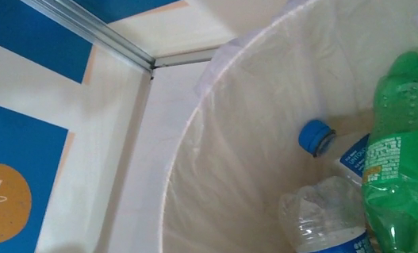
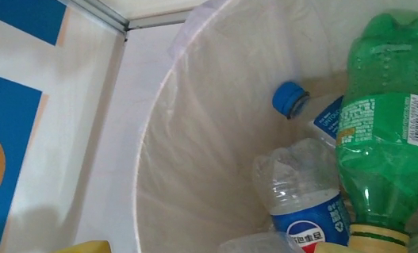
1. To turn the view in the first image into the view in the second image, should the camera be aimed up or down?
down
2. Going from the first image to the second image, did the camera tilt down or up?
down
